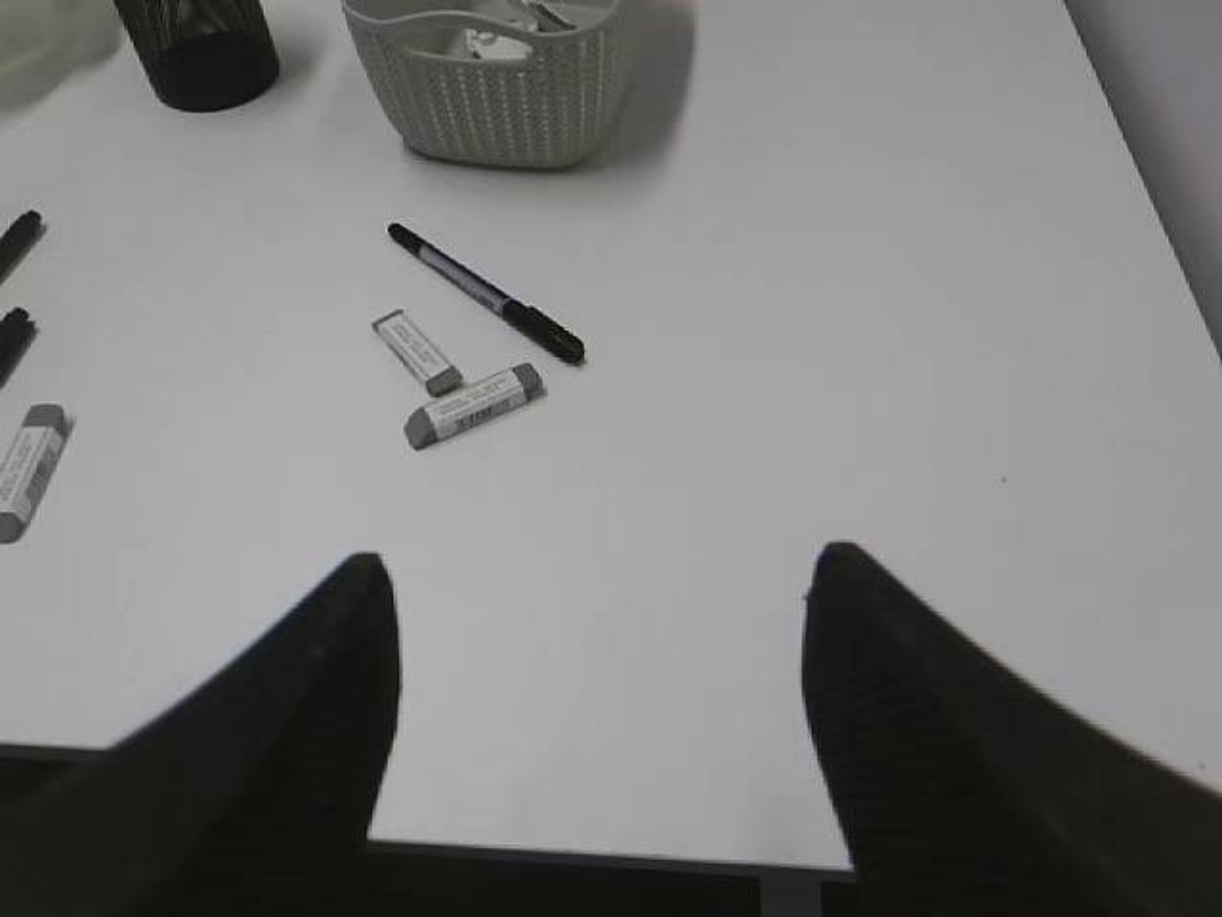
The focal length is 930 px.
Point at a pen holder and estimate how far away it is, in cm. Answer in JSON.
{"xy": [205, 52], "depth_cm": 55.0}
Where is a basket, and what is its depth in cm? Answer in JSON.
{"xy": [541, 109], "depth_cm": 49.1}
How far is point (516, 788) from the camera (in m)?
0.330
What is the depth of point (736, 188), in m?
0.522
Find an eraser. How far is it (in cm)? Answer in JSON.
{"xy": [503, 392], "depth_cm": 42.4}
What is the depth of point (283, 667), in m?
0.090
